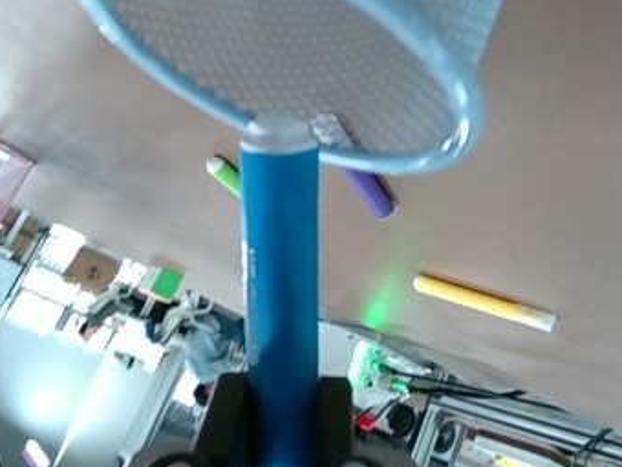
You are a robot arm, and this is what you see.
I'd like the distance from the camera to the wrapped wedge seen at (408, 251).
I can't spot any wrapped wedge.

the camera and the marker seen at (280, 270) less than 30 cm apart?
yes

